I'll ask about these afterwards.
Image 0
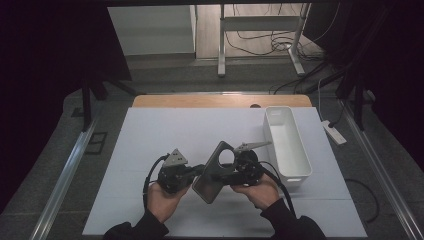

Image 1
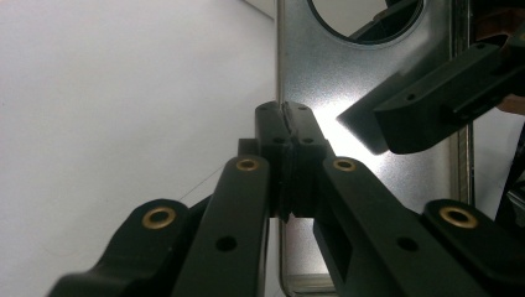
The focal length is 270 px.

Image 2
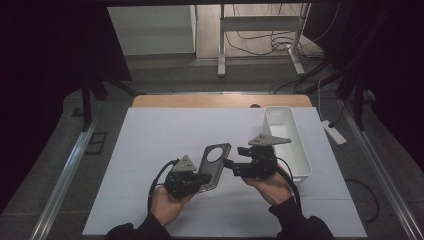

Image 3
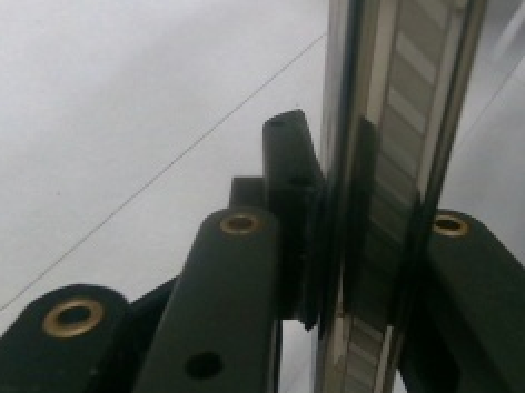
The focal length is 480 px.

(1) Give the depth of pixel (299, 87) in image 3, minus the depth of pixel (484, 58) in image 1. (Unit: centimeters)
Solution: 15.9 centimetres
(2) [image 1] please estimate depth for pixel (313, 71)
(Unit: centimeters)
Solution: 13.7 centimetres
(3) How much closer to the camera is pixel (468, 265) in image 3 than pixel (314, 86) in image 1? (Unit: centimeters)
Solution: 6.6 centimetres
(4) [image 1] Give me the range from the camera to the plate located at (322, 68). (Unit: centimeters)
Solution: 13.7 centimetres
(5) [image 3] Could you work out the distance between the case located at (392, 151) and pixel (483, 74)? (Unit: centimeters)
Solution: 23.6 centimetres
